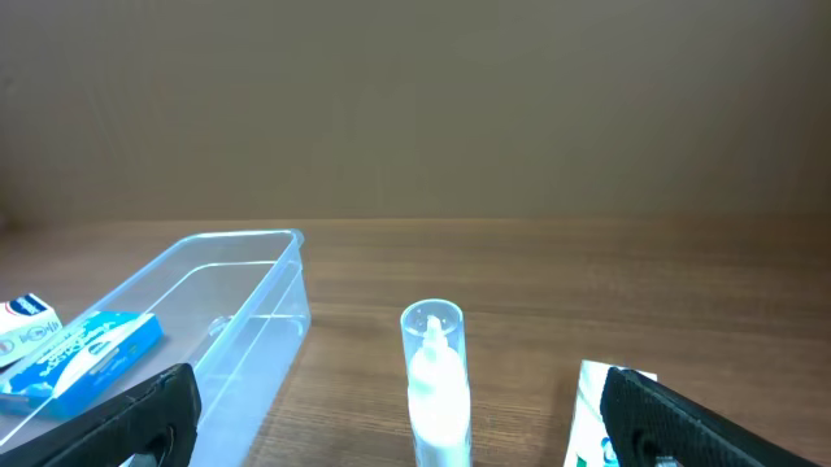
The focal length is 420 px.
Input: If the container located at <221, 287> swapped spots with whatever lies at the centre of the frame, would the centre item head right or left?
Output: left
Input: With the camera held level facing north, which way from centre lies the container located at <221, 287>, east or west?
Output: west
